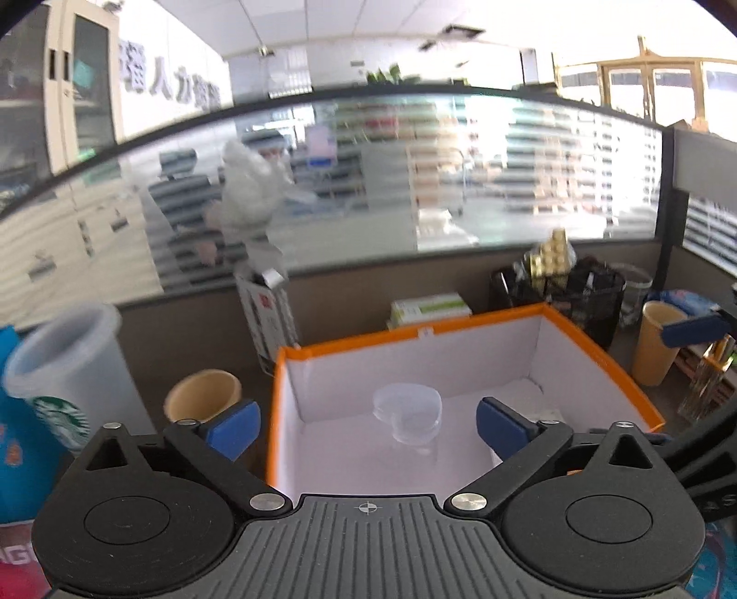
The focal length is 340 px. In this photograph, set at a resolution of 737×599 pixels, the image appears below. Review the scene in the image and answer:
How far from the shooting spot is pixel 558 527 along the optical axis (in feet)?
0.15

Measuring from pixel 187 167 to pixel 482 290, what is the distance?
416 millimetres

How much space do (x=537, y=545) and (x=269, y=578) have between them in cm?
4.2

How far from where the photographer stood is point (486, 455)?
1.000ft

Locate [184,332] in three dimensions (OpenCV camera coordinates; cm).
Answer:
(-25.8, 2.0, 42.8)

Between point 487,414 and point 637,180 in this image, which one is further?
point 637,180

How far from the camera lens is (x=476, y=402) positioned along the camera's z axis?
36.9 cm

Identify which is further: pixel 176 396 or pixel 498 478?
pixel 176 396

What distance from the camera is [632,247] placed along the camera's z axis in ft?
1.51

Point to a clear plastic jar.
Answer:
(408, 417)

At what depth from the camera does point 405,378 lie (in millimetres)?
355

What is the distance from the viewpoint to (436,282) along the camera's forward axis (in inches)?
17.58

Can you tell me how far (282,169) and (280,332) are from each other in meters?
0.19

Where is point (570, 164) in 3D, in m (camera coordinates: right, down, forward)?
(0.283, -0.218, 0.392)

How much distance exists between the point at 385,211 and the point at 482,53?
215.31 inches

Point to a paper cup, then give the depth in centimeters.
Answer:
(203,399), 31.4 centimeters

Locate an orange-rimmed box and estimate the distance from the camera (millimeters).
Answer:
(415, 332), 332 millimeters

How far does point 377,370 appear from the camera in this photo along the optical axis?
1.128 feet

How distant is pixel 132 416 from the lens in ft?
0.99

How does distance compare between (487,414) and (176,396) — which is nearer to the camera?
(487,414)
